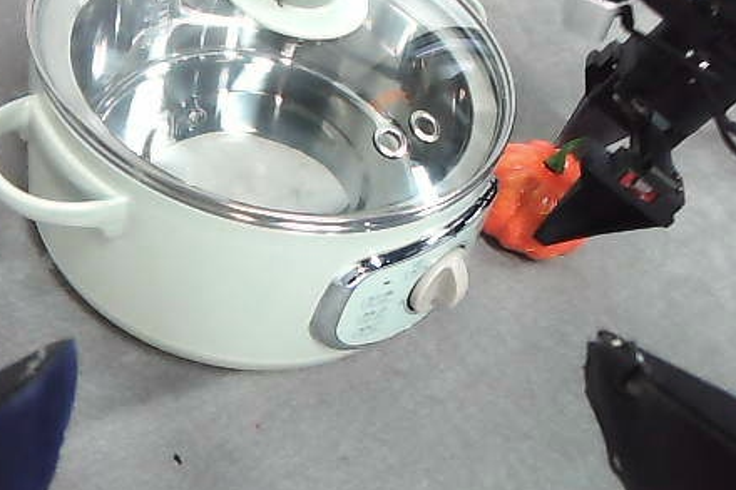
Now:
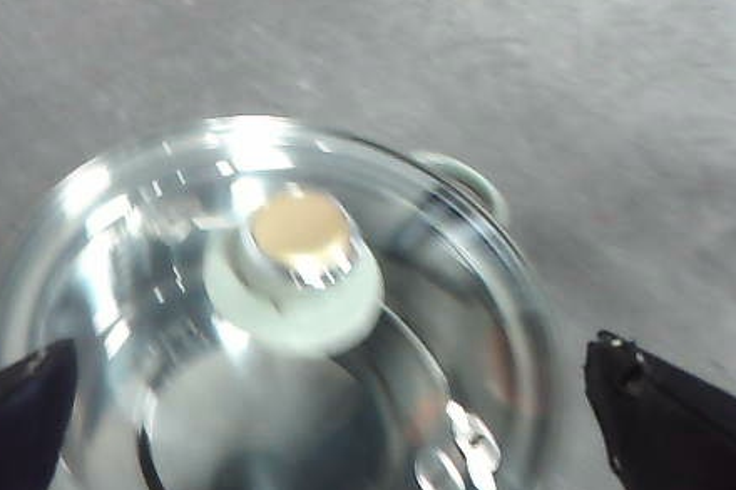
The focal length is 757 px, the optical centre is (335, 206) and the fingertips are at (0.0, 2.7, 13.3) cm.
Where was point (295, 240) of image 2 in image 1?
out of view
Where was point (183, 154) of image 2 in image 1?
out of view
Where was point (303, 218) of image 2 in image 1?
out of view
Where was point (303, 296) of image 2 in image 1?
out of view
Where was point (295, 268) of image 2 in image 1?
out of view
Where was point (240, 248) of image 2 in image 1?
out of view
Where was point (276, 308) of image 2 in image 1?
[278, 3]
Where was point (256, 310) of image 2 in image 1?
[262, 1]
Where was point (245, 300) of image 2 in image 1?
out of view
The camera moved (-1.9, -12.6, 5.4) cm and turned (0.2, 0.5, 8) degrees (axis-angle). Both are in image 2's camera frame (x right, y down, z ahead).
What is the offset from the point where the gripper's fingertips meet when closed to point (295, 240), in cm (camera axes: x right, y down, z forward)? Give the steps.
In image 1: out of view, so can't triangulate
Depth by eye ~ 28.5 cm
Right of the camera = (x - centre x) * depth / focal length = (295 - 335) * 28.5 / 757 = -1.5 cm
Down from the camera = (y - centre y) * depth / focal length = (240 - 206) * 28.5 / 757 = 1.3 cm
From the fingertips = (right, down, depth) - fingertips = (-1.5, 1.3, 28.5) - (0.0, 2.7, 13.3) = (-1.5, -1.4, 15.2) cm
Between the fingers? no
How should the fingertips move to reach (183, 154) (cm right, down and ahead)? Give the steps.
In image 1: out of view, so can't triangulate
Depth by eye ~ 38.5 cm
Right of the camera = (x - centre x) * depth / focal length = (183 - 335) * 38.5 / 757 = -7.7 cm
Down from the camera = (y - centre y) * depth / focal length = (154 - 206) * 38.5 / 757 = -2.6 cm
From the fingertips = (right, down, depth) - fingertips = (-7.7, -2.6, 38.5) - (0.0, 2.7, 13.3) = (-7.7, -5.3, 25.2) cm
Between the fingers? no
